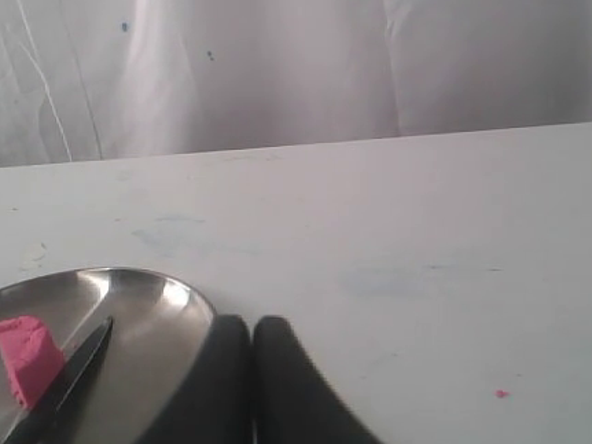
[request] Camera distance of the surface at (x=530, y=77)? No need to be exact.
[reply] 76 cm.
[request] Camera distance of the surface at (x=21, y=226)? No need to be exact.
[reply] 69 cm.
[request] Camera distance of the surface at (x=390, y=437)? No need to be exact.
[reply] 38 cm.
